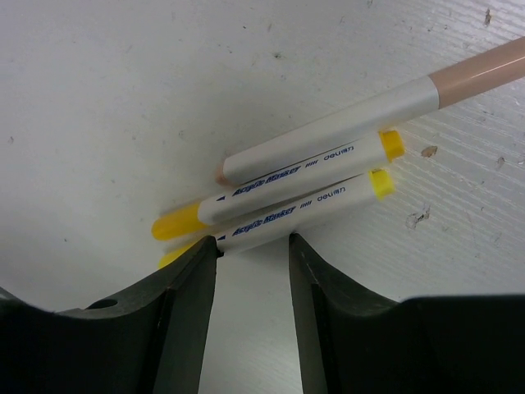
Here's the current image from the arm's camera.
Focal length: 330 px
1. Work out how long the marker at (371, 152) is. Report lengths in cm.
12.4cm
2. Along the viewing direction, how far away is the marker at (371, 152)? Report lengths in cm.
12.4cm
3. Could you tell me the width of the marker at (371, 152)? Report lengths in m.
0.013m
